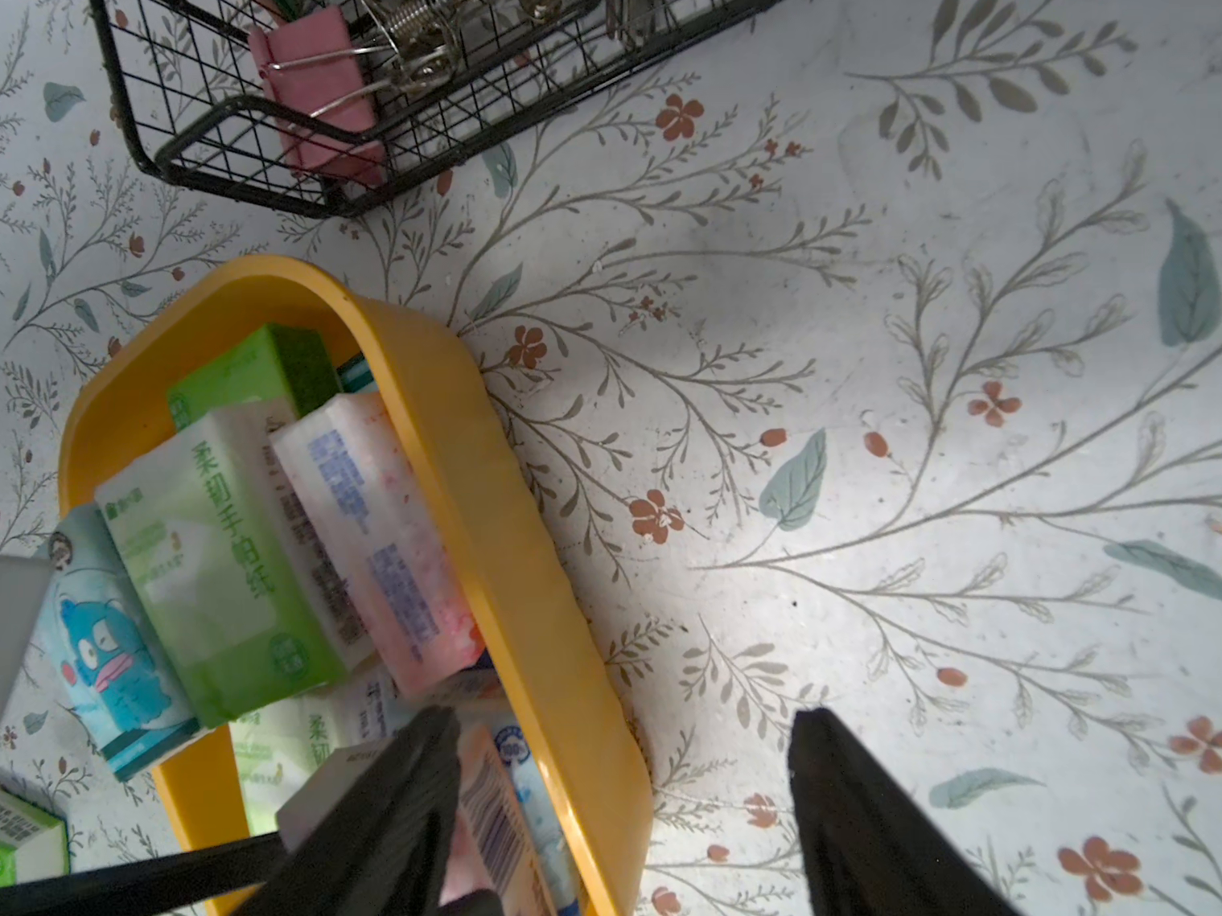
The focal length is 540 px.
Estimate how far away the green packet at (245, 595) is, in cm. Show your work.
Actual size ~ 7.2 cm
Opposite edges: (184, 431), (284, 697)
Size in the image = sqrt((284 - 184)**2 + (697 - 431)**2) = 284 px
Depth = focal length * actual size / size in the image = 540 * 7.2 / 284 = 13.7 cm
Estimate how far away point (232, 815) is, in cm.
21.3
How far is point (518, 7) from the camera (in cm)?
19.6
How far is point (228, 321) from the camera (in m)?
0.184
